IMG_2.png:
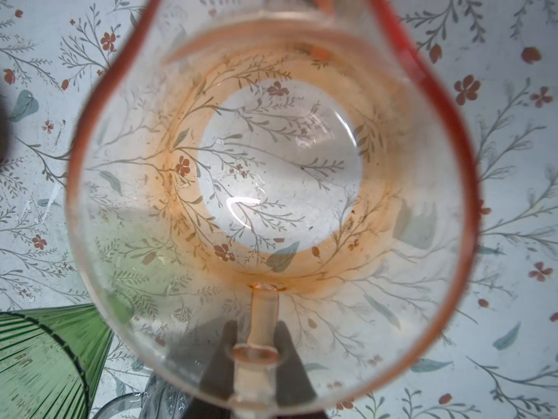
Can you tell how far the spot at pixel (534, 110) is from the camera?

17.3 cm

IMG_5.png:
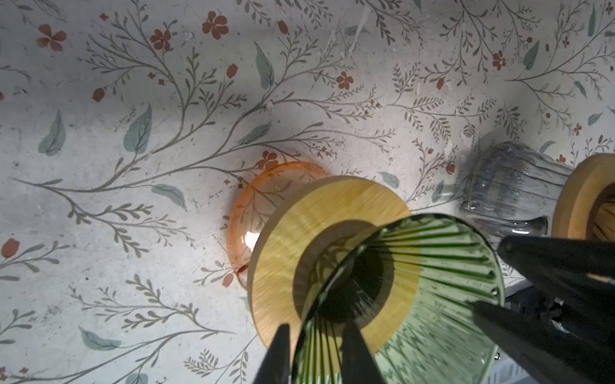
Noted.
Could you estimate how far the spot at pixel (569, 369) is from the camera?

8.7 cm

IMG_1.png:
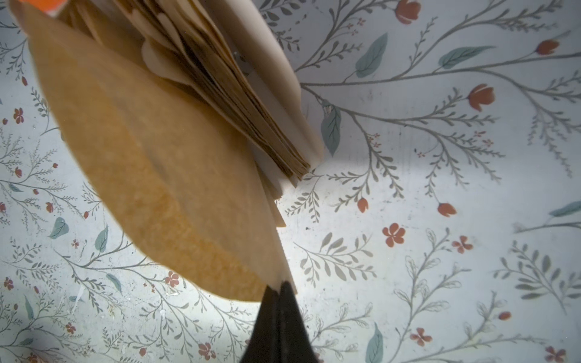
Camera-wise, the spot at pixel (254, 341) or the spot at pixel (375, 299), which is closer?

the spot at pixel (254, 341)

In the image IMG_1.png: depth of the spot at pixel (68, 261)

23.3 cm

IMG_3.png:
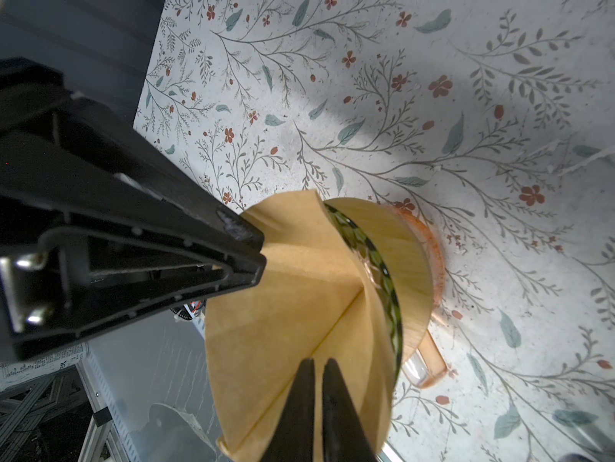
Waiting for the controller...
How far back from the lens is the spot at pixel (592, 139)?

15.9 cm

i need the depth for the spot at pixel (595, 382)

16.5 cm

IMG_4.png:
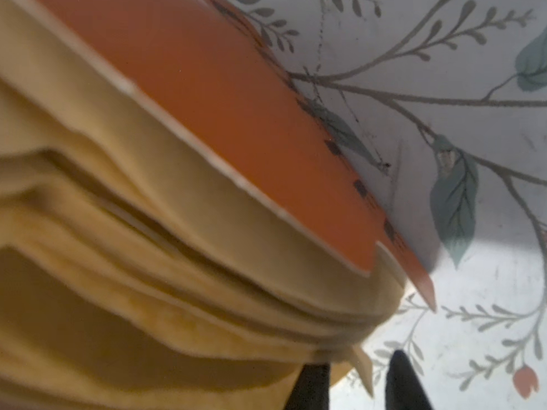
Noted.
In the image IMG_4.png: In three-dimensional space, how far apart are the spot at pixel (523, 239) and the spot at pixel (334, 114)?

7.3 cm

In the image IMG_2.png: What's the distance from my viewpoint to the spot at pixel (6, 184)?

19.3 cm

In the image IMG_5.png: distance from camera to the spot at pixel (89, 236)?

20.6 cm

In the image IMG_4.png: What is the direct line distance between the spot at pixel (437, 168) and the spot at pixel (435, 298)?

4.1 cm

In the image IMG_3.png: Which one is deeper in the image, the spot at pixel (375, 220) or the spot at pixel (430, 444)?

the spot at pixel (430, 444)

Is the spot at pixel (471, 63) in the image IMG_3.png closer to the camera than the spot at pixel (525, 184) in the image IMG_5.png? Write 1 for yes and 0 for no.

1

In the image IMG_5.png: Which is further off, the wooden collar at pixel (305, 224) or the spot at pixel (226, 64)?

the spot at pixel (226, 64)

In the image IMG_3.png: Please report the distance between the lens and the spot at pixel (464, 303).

20.5 cm

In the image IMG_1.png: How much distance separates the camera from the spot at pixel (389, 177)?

15.4 cm

